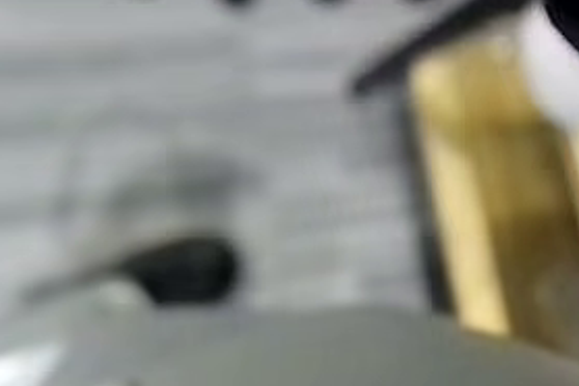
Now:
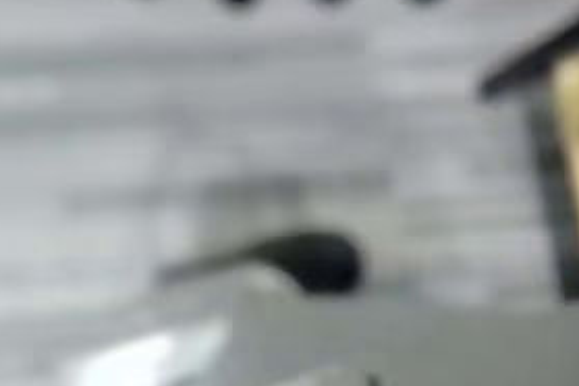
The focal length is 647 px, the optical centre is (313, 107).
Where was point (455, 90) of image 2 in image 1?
[328, 90]
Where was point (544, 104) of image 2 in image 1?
[404, 103]
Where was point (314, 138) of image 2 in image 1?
[188, 142]
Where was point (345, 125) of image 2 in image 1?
[219, 128]
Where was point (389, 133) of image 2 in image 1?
[263, 135]
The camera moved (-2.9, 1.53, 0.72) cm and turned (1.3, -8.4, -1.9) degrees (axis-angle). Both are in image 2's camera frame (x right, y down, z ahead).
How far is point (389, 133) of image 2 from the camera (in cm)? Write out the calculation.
In image 1: (263, 135)
Lens distortion: small
With the camera's turn undone = (263, 135) rotated by (-1.3, 8.4, 1.9) degrees = (357, 150)
Disparity in x = 357 − 389 = -32 px
Pixels from centre = 357 − 313 = 44 px
Depth = (focal length × move right − pixels from centre × move ahead) / disparity = (647 × (-2.9) − 44 × 0.72) / (-32) = (-1876.3 − 31.68) / (-32) = -1907.98 / (-32) = 59.6 cm
